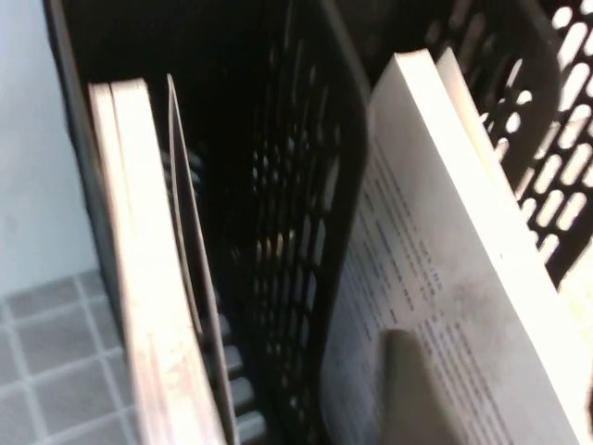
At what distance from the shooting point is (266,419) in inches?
14.80

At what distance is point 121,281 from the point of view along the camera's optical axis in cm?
15.2

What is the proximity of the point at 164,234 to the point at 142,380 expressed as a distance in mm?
41

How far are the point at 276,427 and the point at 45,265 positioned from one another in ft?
0.612

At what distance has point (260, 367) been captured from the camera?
0.387 metres

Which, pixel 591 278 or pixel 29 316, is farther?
pixel 591 278

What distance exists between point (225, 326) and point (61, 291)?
0.121m

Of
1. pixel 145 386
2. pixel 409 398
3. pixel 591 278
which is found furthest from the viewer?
pixel 591 278

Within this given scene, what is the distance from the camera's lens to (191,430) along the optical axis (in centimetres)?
13.8

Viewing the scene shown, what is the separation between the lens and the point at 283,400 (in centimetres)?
36.0

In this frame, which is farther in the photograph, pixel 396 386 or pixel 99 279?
pixel 99 279

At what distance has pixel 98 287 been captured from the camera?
16.82 inches

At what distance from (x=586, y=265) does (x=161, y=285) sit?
52.8cm

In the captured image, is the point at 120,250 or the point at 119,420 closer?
the point at 120,250

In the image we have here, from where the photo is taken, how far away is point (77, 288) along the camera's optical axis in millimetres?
414

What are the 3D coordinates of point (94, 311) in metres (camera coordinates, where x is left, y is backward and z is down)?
(0.154, -0.437, 0.064)

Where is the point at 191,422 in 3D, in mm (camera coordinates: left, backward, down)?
(25, -139, 47)

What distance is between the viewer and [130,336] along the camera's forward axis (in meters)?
0.146

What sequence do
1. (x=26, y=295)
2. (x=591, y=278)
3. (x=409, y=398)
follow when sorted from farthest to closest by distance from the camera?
(x=591, y=278) > (x=26, y=295) > (x=409, y=398)

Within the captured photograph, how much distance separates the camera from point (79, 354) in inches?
16.53

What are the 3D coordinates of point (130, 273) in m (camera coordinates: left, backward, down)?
(0.044, -0.152, 0.012)

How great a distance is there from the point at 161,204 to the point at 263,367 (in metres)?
0.240
